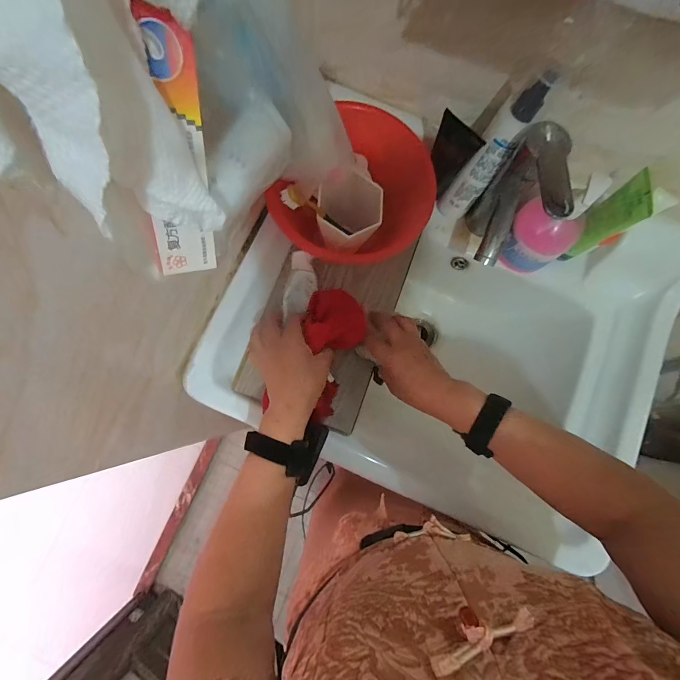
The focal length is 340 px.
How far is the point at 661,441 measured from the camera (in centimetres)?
101.8

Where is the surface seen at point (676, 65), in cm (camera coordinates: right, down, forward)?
(30.5, -24.9, 30.9)

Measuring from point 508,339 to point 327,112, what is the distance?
427mm

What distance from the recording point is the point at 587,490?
30.7cm

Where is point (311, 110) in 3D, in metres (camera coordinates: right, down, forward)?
(-0.026, -0.212, 0.314)

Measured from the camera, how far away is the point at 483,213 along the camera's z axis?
0.495 metres

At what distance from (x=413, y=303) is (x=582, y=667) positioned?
20.06 inches

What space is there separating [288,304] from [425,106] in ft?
1.085

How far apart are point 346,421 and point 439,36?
461 mm

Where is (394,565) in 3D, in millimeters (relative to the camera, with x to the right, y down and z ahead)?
(49, 201, 304)

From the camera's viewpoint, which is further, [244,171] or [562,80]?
[562,80]

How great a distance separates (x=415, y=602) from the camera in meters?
0.248

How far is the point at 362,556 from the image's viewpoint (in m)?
0.363

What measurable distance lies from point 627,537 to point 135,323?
1.560ft

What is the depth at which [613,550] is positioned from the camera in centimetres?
29.8

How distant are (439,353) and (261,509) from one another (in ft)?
1.434

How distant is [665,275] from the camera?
1.489 ft

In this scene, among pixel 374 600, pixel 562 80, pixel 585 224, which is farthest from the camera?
pixel 585 224

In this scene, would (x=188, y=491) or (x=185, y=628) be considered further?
(x=188, y=491)

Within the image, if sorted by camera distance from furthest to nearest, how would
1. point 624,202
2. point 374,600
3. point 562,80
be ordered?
point 624,202 > point 562,80 > point 374,600

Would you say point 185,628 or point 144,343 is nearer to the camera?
point 185,628

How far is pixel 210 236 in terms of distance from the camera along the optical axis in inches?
9.18

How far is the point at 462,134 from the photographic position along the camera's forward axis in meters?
0.402
